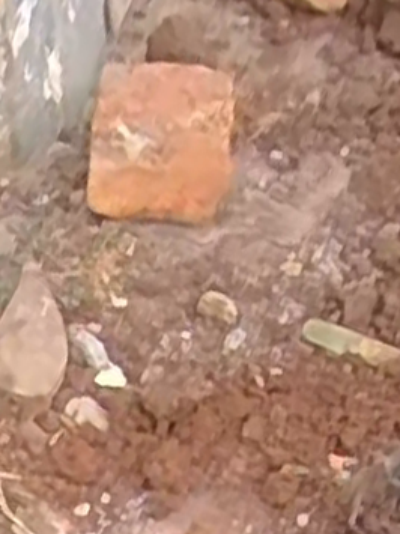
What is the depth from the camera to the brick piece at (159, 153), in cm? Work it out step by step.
Edges: (159, 61), (159, 220)
Real span across the view: about 7.8 cm
Apparent span = 220 - 61 = 159 px
Focal length: about 1080 px
Distance = focal length * real span / apparent span = 1080 * 7.8 / 159 = 53.0 cm
